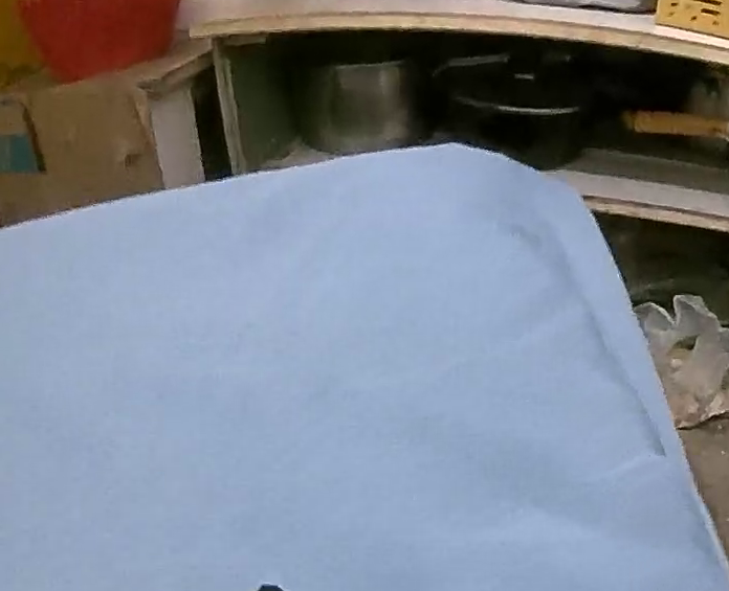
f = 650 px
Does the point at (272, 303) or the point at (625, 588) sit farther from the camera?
the point at (272, 303)
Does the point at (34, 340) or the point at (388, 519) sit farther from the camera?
the point at (34, 340)
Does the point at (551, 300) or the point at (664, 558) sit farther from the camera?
the point at (551, 300)
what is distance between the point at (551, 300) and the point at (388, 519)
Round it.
13 cm
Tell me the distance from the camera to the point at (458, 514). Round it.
19 cm
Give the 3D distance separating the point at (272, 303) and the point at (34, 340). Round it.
13 cm
